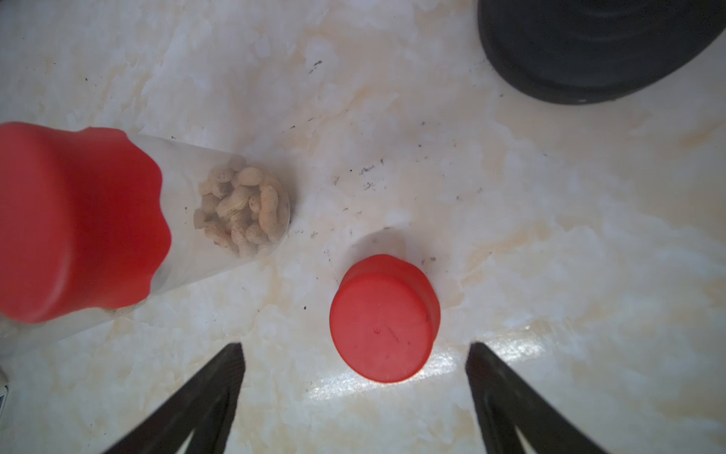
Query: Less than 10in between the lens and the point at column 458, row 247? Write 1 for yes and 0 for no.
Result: 1
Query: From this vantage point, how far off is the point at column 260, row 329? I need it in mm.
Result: Close to 217mm.
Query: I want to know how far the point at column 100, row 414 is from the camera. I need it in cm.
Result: Around 29cm.
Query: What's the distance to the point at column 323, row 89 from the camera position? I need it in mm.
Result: 186mm.
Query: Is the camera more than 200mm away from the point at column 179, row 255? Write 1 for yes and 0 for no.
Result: 0
